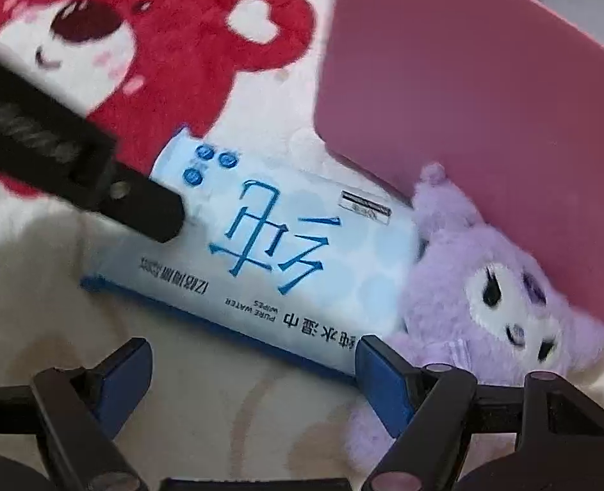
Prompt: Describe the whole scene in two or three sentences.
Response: A light blue and white pack of wipes with blue Chinese lettering lies on a pale, soft-looking surface, next to a purple plush toy with a white face. A smooth pink object with a rounded corner stands behind them, and a red bear design shows at the upper left. Black gripper parts with blue pads reach in from the bottom edge, and another dark arm-like part enters from the left.

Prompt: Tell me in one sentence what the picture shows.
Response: The picture shows a gripper's view of a pack of wipes lying beside a purple plush toy and a pink object, with a red bear design in the background.

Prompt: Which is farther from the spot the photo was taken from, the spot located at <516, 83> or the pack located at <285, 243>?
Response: pack

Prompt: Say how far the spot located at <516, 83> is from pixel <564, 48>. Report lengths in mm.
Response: 22

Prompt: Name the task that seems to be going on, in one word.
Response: Grasping

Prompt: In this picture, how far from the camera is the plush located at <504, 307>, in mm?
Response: 149

